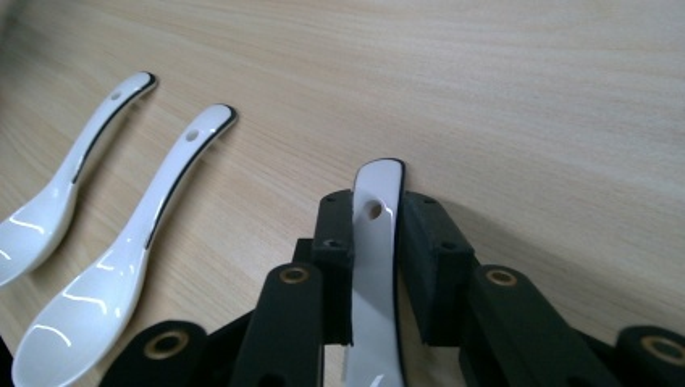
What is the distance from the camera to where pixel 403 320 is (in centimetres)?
9.2

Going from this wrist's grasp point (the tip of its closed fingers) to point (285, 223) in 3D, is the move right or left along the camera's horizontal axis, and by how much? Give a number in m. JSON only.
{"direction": "left", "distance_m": 0.030}

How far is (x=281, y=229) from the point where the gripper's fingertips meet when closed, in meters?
0.037

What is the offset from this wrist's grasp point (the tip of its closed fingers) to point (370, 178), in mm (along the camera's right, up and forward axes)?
(1, 14, 3)

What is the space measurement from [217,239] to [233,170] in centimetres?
3.0

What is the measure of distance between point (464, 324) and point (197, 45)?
18.2 centimetres

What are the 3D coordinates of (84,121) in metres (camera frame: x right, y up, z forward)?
(-0.153, 0.044, 0.208)

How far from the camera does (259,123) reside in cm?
15.0

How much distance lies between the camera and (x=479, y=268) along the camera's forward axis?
0.068m

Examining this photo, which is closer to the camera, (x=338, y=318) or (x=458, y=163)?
(x=338, y=318)

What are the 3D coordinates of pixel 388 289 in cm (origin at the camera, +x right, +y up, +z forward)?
(1.2, -2.4, 8.8)

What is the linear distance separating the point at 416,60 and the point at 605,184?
0.236 ft

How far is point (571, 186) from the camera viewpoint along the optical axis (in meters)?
0.097

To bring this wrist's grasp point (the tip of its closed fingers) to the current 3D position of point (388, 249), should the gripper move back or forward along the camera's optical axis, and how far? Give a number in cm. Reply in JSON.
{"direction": "back", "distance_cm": 2.1}

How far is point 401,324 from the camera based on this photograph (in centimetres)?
9.3

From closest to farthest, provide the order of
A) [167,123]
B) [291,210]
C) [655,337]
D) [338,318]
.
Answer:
1. [655,337]
2. [338,318]
3. [291,210]
4. [167,123]

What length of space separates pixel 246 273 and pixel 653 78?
0.142 metres

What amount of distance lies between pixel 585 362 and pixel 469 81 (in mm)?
93

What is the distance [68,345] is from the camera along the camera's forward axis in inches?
5.42

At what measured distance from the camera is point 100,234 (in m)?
0.175

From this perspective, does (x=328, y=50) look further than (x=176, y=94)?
No

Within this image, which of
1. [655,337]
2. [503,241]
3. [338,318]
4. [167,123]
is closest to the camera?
[655,337]

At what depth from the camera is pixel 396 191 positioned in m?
0.109

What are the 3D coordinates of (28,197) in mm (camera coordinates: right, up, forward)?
(-190, -2, 211)

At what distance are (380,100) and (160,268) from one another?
117 mm

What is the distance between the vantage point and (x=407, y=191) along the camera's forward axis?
113 mm

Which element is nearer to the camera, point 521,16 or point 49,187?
point 521,16
